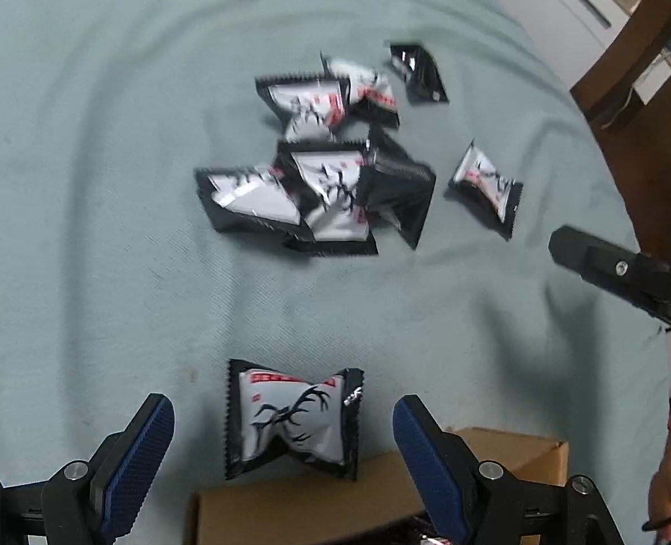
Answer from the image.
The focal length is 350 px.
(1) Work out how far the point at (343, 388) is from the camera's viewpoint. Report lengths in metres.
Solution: About 0.153 m.
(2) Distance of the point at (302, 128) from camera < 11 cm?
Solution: no
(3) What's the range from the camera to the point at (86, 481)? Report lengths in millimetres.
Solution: The depth is 55 mm.
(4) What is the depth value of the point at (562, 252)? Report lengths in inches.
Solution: Looks like 5.0 in.
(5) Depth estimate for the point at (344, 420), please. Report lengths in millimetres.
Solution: The depth is 148 mm.
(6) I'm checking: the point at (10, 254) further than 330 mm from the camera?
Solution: no
